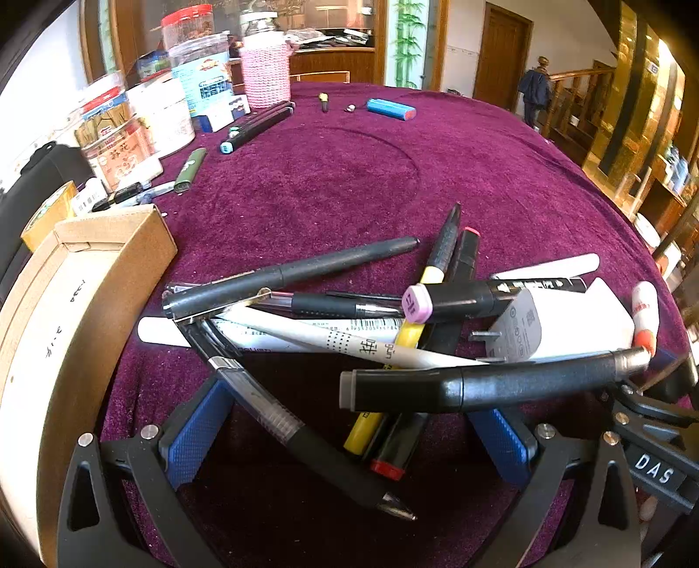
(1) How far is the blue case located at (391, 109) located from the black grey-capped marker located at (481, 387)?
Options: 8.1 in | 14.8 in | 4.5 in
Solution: 14.8 in
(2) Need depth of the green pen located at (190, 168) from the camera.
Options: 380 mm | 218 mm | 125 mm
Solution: 218 mm
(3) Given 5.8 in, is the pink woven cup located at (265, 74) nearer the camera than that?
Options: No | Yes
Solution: No
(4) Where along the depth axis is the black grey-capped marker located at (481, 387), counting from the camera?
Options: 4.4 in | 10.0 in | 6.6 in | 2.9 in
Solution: 2.9 in
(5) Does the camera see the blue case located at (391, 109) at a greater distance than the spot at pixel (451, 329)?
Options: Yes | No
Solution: Yes
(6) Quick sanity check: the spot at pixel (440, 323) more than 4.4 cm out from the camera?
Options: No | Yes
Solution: Yes
